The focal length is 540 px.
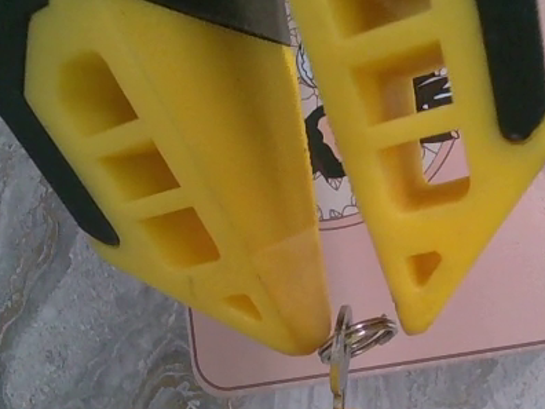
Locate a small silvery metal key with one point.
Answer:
(336, 394)

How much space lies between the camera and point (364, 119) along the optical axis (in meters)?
0.07

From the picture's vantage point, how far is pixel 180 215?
0.299ft

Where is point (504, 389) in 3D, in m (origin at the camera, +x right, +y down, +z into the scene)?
(0.119, 0.095, 0.261)

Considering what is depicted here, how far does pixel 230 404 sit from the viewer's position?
308 mm

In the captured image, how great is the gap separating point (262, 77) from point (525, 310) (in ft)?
0.47

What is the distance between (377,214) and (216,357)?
0.561 ft

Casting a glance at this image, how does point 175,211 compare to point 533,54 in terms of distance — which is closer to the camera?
point 533,54

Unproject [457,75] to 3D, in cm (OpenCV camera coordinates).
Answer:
(2.1, -1.5, 6.1)

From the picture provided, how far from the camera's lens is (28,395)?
35.4 centimetres

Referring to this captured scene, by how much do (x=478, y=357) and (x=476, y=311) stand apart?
0.056ft

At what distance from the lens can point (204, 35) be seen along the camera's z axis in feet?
0.29

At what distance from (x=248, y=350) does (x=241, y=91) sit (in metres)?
0.15

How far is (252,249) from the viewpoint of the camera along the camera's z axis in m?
0.08

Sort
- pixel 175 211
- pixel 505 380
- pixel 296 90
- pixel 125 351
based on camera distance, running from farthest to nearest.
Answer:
1. pixel 125 351
2. pixel 505 380
3. pixel 296 90
4. pixel 175 211

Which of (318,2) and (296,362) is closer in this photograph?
(318,2)

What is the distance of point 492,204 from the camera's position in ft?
0.22

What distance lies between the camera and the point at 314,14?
0.204 ft
